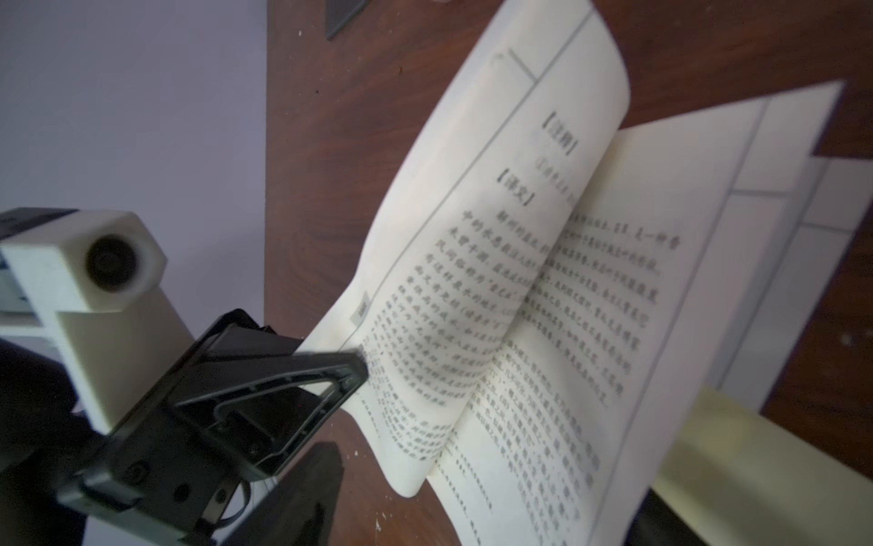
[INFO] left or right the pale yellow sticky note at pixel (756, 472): right
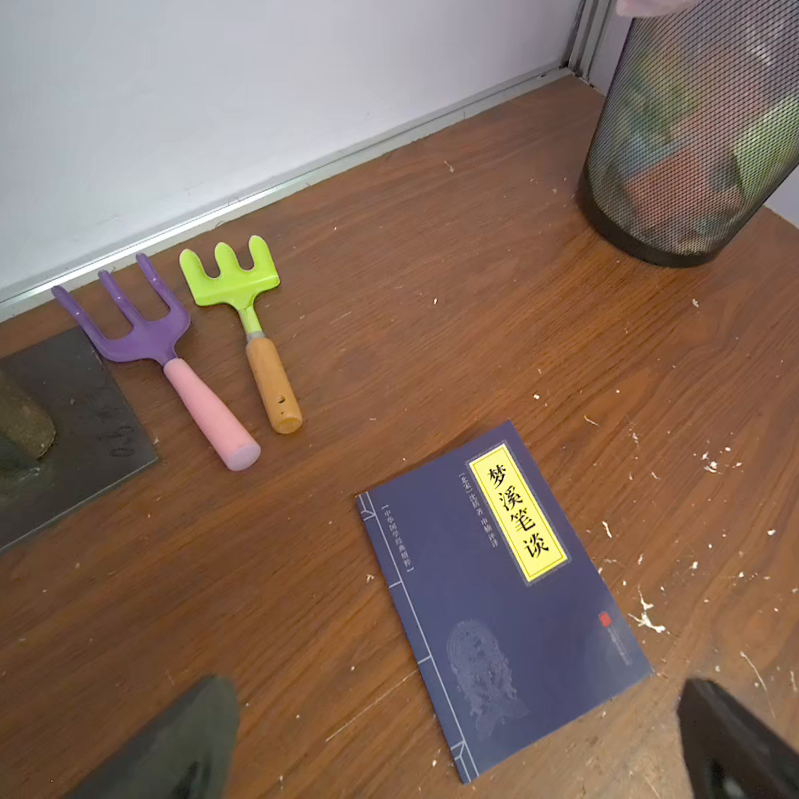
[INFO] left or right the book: right
